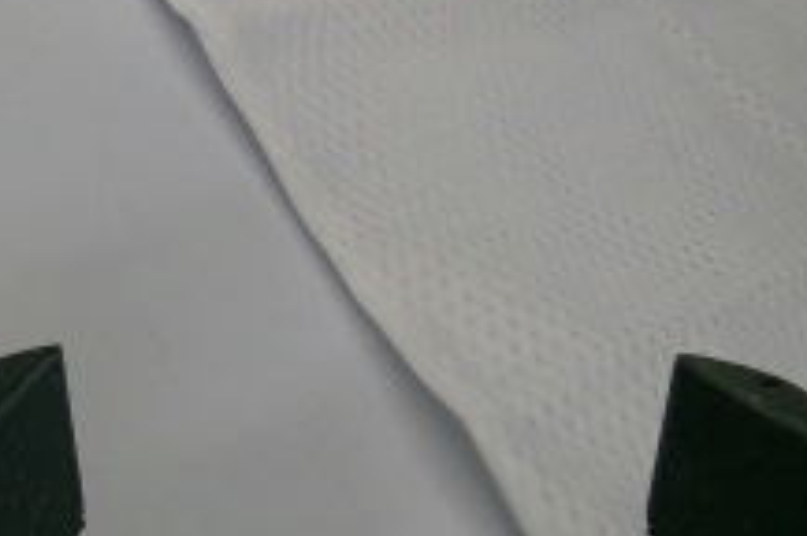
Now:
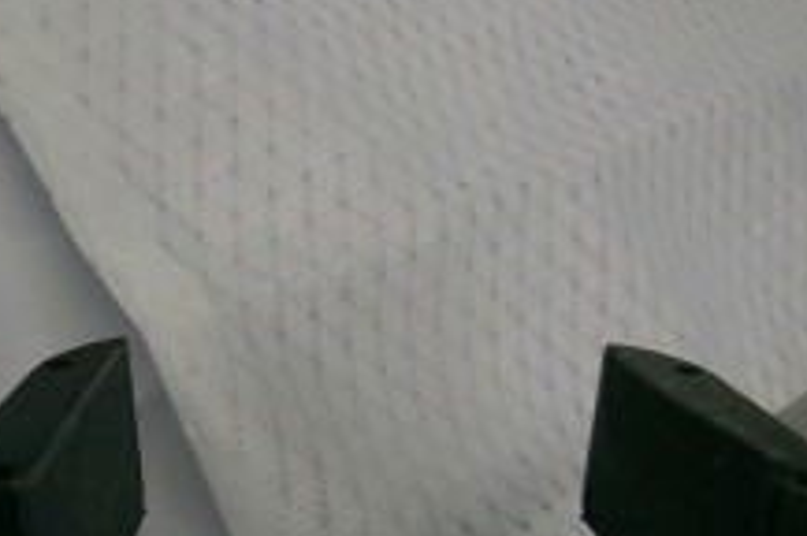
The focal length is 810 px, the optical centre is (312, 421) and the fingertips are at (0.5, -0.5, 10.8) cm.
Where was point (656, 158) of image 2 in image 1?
[755, 303]
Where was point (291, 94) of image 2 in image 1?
[519, 290]
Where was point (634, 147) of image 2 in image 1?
[738, 298]
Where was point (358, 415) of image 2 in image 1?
[584, 463]
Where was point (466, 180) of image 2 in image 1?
[630, 328]
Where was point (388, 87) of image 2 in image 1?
[574, 280]
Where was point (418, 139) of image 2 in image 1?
[596, 307]
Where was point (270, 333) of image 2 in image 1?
[526, 421]
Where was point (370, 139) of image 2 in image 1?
[568, 310]
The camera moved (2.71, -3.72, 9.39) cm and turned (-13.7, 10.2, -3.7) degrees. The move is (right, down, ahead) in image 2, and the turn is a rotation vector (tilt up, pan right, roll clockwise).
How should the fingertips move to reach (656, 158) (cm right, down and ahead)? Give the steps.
Same point in image 1: (755, 303)
Lens distortion: too large to triangulate
Estimated depth ≈ 17.6 cm
Right of the camera = (x - centre x) × depth / focal length = (656 - 312) × 17.6 / 810 = 7.5 cm
Down from the camera = (y - centre y) × depth / focal length = (158 - 421) × 17.6 / 810 = -5.7 cm
From the fingertips = (right, down, depth) - fingertips = (7.5, -5.7, 17.6) - (0.5, -0.5, 10.8) = (7.0, -5.2, 6.8) cm
Between the fingers? no
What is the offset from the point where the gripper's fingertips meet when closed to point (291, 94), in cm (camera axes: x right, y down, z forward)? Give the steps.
Same point in image 1: (519, 290)
Lens distortion: small
Without the rotation = (519, 290) rotated by (13.7, -10.2, 3.7) degrees = (393, 96)
Disparity in x = 393 - 291 = 102 px
Pixels from centre = 393 - 312 = 81 px
Depth = (focal length × move right - pixels from centre × move ahead) / disparity = (810 × 2.71 - 81 × 9.39) / 102 = (2195.1 - 760.59) / 102 = 1434.51 / 102 = 14.1 cm
Right of the camera = (x - centre x) × depth / focal length = (291 - 312) × 14.1 / 810 = -0.4 cm
Down from the camera = (y - centre y) × depth / focal length = (94 - 421) × 14.1 / 810 = -5.7 cm
From the fingertips = (right, down, depth) - fingertips = (-0.4, -5.7, 14.1) - (0.5, -0.5, 10.8) = (-0.9, -5.2, 3.3) cm
Between the fingers? no
